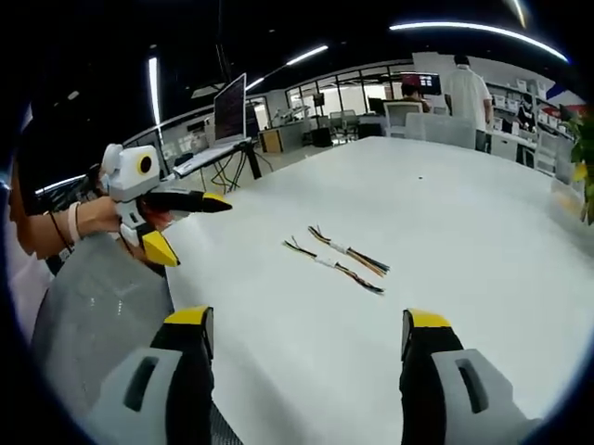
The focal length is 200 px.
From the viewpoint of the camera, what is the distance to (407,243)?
265 mm

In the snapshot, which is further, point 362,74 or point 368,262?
point 362,74

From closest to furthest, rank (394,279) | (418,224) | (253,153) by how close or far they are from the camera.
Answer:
1. (394,279)
2. (418,224)
3. (253,153)

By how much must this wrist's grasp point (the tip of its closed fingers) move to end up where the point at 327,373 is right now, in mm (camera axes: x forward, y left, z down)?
(14, -11, 79)

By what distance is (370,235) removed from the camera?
0.302 metres

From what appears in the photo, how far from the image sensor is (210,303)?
23.9 cm

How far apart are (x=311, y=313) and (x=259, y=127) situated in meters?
6.097

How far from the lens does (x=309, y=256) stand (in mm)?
289

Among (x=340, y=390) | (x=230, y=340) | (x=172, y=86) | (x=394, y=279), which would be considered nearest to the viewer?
(x=340, y=390)

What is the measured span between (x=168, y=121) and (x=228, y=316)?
20.329 feet

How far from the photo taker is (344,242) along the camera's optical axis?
0.300 m

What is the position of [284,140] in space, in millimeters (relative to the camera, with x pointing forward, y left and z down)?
(4375, 441, -2057)

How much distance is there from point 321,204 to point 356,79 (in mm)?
5647

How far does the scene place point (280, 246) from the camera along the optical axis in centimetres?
32.4

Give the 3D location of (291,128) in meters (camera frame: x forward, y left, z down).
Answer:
(4.364, 0.268, -2.389)

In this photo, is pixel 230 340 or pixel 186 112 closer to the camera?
pixel 230 340

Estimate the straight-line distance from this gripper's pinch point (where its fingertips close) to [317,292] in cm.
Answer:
10.5

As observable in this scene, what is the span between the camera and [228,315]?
219 mm

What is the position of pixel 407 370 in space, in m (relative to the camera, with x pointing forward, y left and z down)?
(0.063, -0.049, 0.067)

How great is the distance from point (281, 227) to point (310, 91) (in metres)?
6.100

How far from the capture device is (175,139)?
434.8 cm

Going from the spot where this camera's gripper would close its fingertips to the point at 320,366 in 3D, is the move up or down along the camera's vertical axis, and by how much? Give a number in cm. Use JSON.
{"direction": "down", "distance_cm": 7.6}

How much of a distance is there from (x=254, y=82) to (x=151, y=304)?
6.069 metres

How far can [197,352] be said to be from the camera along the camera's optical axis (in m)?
0.064

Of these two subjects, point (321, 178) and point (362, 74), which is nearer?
point (321, 178)

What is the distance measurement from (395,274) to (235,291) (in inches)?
8.52

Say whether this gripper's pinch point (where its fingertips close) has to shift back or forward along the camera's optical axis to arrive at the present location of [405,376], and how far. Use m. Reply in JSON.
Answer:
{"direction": "back", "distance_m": 0.065}
